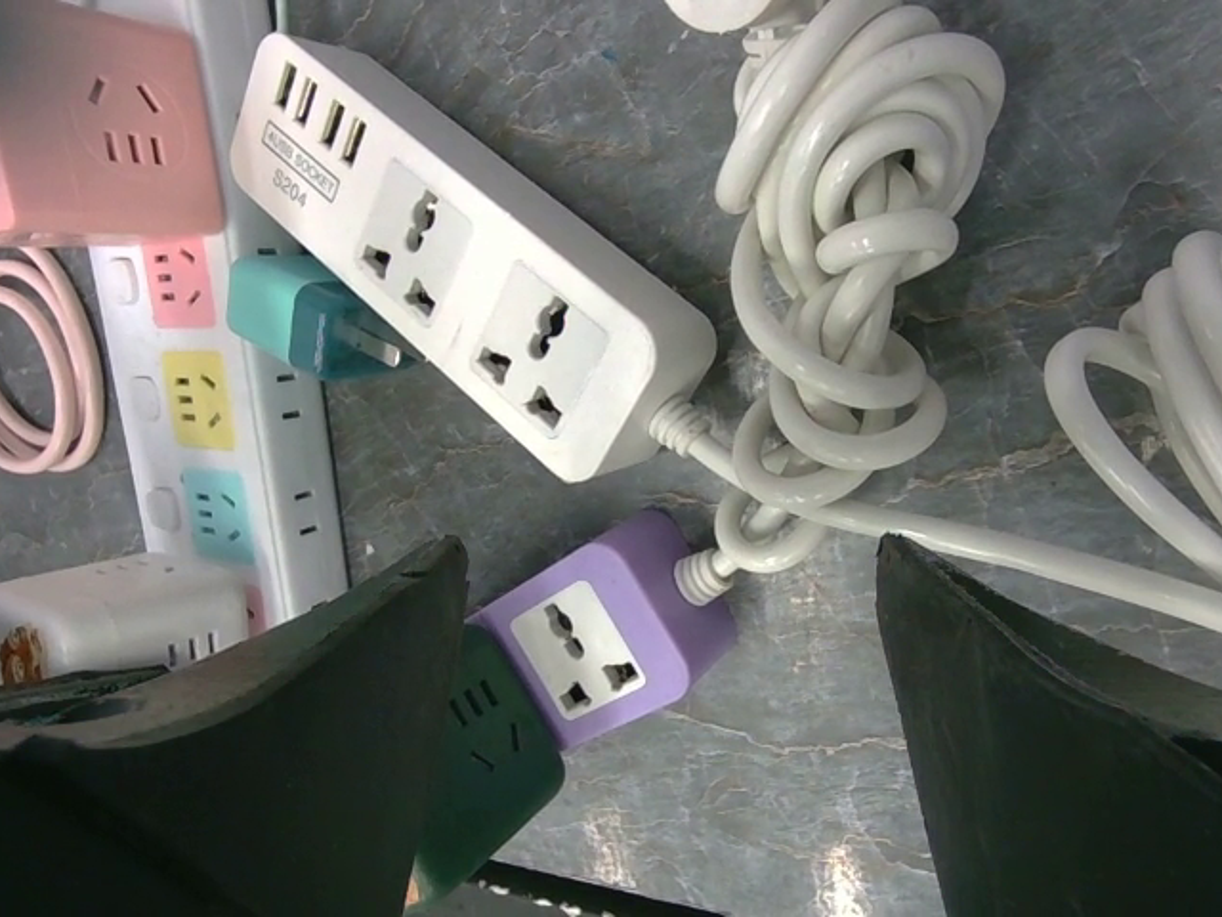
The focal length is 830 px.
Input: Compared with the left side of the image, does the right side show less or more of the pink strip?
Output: less
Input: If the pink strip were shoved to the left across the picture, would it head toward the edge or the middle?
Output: the edge
